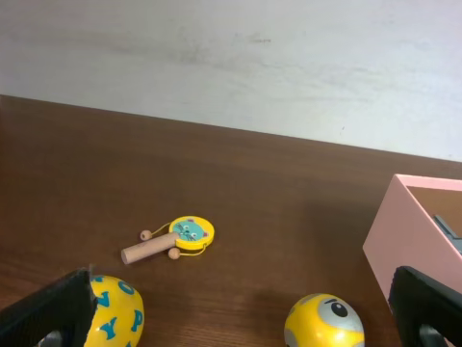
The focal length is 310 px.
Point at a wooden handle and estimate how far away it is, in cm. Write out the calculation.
Location: (146, 249)
Edges: (123, 257), (178, 236)
Span in pixels = √((178 - 123)² + (257 - 236)²) = 59 px
Physical span ≈ 5.8 cm
Distance from the camera = focal length × physical span / span in pixels = 310 × 5.8 / 59 = 30.5 cm
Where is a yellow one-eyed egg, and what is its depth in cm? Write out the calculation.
Location: (322, 323)
Edges: (286, 320), (360, 320)
Span in pixels = 360 - 286 = 74 px
Physical span ≈ 5.3 cm
Distance from the camera = focal length × physical span / span in pixels = 310 × 5.3 / 74 = 22.2 cm
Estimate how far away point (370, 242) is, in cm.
35.7
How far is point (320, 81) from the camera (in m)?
0.566
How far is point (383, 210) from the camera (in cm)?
33.7
